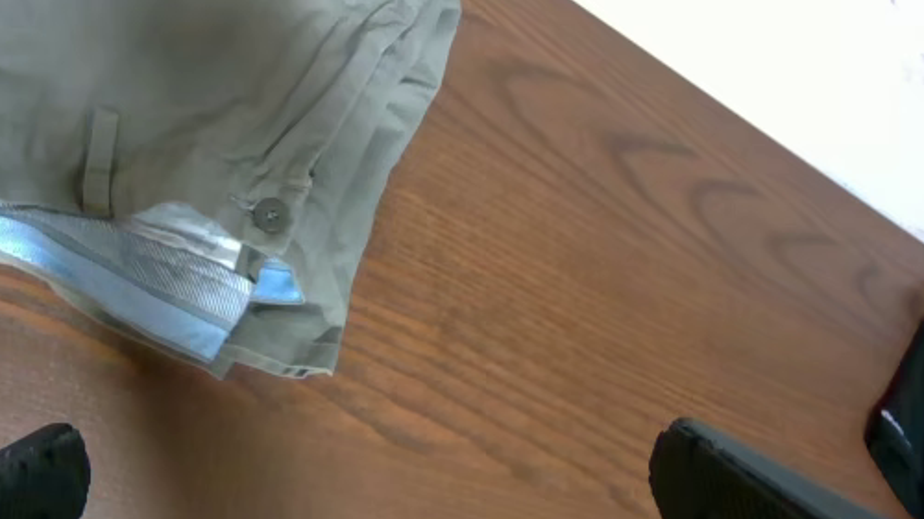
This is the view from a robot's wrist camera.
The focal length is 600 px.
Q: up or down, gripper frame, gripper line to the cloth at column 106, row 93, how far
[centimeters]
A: 1.5 up
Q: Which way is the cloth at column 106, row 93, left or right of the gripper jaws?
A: left
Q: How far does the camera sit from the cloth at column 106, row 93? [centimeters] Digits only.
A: 26.5
